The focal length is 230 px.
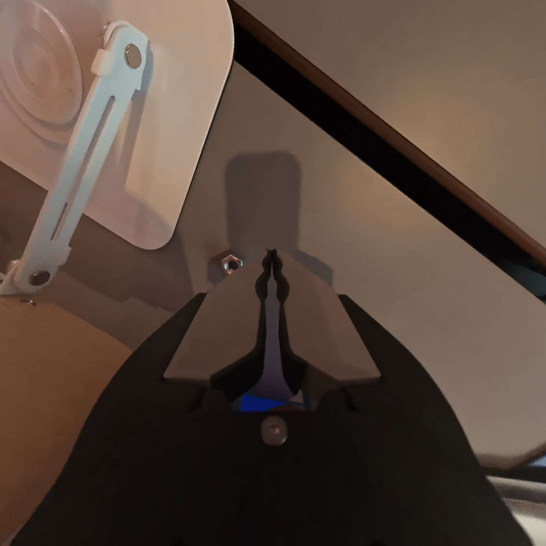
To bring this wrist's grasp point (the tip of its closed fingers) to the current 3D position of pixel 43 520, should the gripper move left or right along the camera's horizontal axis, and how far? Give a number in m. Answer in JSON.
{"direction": "left", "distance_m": 0.040}

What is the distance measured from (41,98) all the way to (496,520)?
0.909 feet

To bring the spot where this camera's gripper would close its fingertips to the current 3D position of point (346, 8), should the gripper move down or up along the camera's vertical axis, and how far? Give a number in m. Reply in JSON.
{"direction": "up", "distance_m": 0.114}

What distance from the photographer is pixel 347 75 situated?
0.120 m

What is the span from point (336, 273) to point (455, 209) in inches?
2.99

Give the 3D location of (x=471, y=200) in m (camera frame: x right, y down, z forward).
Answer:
(0.110, -0.040, 0.127)

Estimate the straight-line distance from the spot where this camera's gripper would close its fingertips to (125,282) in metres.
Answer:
0.150

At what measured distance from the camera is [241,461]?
0.045 metres

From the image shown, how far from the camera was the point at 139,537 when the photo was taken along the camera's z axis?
37 millimetres

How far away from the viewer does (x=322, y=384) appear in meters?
0.066

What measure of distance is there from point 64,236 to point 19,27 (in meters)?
0.131

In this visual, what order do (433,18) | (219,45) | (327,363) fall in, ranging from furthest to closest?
(219,45) → (433,18) → (327,363)

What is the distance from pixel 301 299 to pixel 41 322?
14.5 cm

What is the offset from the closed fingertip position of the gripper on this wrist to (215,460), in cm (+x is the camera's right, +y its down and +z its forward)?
(-1.1, 5.1, -10.8)

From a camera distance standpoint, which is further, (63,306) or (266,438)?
(63,306)

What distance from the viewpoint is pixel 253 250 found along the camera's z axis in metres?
0.170

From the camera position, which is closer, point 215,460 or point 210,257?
point 215,460

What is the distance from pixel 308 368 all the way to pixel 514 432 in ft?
0.725

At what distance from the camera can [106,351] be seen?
133 mm

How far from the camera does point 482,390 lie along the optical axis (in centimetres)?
16.7

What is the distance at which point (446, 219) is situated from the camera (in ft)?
0.438

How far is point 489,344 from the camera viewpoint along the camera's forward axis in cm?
15.3

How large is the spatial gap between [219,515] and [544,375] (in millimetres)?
222

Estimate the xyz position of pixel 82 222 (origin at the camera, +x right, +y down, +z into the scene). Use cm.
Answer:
(-16.6, -4.4, 19.9)

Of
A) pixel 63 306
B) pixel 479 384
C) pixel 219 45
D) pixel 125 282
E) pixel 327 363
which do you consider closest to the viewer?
pixel 327 363

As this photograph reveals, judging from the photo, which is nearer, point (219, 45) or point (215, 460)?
point (215, 460)

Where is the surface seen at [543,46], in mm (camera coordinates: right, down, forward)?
(118, -99, 100)
